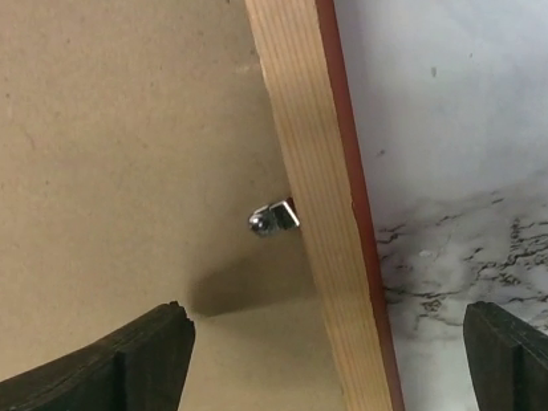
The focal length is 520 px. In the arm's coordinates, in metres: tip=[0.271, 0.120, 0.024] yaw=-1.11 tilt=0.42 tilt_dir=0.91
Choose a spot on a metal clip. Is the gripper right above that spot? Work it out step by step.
Metal clip: pixel (275, 218)
Spot straight below the gripper: (327, 315)
Offset right in the image ≈ -0.016 m
Offset up in the image ≈ 0.026 m
Image right, in the arm's axes = (cos(yaw), sin(yaw)) = (cos(-1.11), sin(-1.11)) = (0.445, -0.896)
Image up, in the arm's axes = (-sin(yaw), cos(yaw)) = (0.896, 0.445)
Move = offset right × image right + offset up × image up = -0.016 × (0.445, -0.896) + 0.026 × (0.896, 0.445) = (0.016, 0.026) m
Target = tip + move = (0.271, 0.120) + (0.016, 0.026) = (0.287, 0.146) m
Length of the move = √(0.016² + 0.026²) = 0.031 m
Lined up (within 0.02 m)? 0.031 ≥ 0.02, so no
